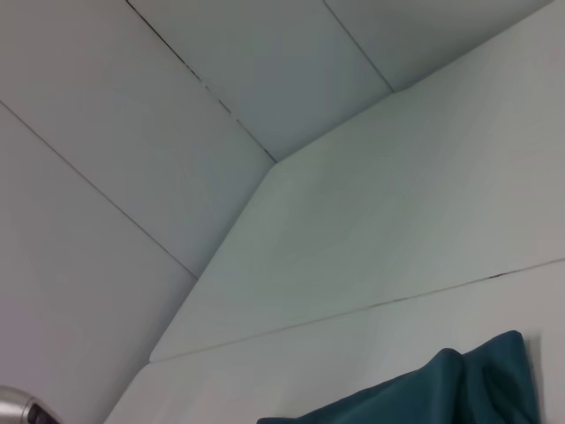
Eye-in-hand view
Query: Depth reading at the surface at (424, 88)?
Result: That's 946 mm.
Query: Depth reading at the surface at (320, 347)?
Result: That's 595 mm.
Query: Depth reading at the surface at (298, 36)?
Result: That's 1024 mm.
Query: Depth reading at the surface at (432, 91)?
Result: That's 912 mm.
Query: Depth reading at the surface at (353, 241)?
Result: That's 725 mm.
